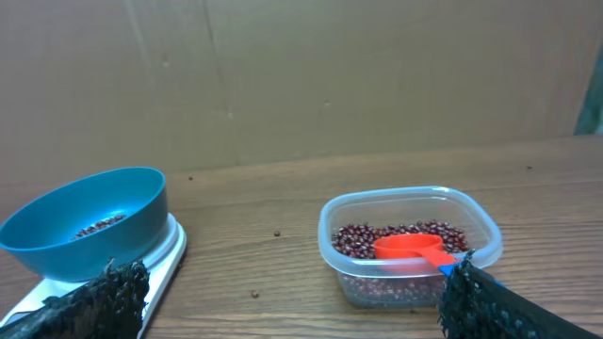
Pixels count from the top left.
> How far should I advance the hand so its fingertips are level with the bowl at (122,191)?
11.9in
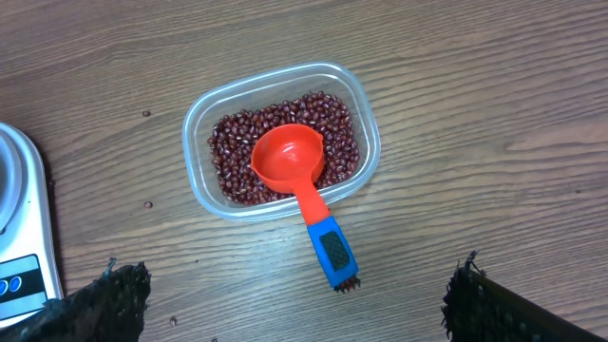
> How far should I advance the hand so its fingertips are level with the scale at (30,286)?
6.1in
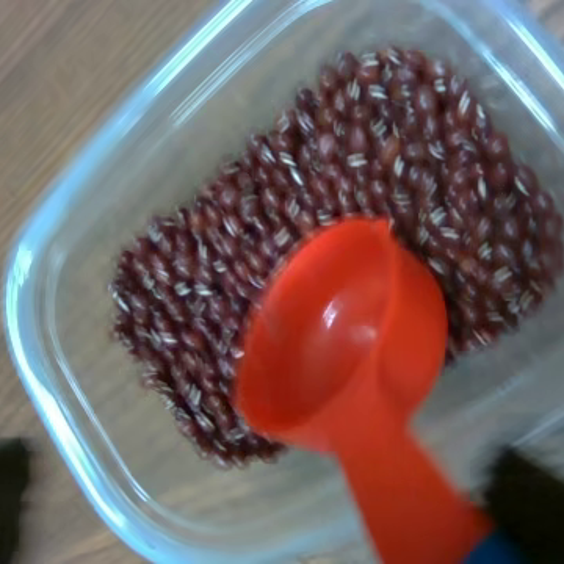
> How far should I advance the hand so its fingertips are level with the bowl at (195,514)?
3.5in
